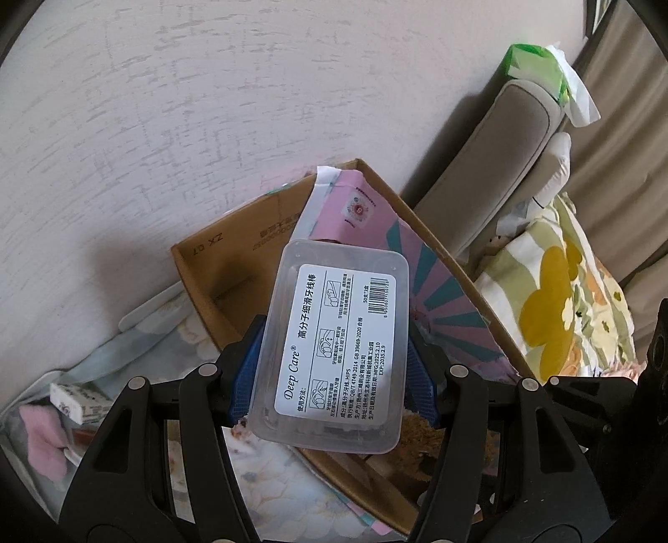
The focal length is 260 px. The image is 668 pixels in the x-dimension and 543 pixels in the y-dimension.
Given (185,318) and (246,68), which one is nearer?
(246,68)

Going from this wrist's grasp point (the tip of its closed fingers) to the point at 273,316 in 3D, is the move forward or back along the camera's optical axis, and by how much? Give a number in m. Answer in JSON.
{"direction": "back", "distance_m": 0.031}

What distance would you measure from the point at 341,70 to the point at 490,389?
176 mm

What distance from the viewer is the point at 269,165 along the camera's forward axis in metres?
0.154

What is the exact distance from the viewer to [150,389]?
0.203 feet

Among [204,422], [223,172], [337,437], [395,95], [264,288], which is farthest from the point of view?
[264,288]

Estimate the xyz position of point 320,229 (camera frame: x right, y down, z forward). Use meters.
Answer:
(-0.011, -0.031, 0.226)

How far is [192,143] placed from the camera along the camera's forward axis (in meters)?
0.099

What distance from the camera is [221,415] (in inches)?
2.47

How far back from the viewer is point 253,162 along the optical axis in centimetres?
14.1

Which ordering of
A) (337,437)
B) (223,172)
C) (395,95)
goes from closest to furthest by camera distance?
(337,437) < (223,172) < (395,95)

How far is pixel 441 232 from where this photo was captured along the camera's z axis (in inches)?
14.52

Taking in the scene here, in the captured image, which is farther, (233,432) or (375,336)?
(233,432)

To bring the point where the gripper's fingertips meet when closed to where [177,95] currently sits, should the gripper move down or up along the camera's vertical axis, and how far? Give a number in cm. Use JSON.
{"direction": "up", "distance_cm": 10.3}

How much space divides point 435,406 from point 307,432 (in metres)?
0.047

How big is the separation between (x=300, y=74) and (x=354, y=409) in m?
0.157

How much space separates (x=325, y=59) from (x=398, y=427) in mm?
178

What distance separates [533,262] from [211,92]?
1.962ft

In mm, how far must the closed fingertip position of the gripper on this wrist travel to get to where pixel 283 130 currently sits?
119

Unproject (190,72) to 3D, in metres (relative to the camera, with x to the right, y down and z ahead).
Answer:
(-0.056, -0.076, 0.068)

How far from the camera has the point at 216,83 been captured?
0.082 metres

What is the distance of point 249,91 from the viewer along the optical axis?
97mm

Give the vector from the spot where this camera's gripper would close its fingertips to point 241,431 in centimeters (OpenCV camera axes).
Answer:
(-8.3, 11.7, 6.0)

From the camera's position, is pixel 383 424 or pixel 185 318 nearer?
pixel 383 424

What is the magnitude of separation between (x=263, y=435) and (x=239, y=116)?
5.57 inches

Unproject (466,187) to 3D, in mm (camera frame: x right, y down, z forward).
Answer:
(178, -103, 301)

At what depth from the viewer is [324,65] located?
0.113 m
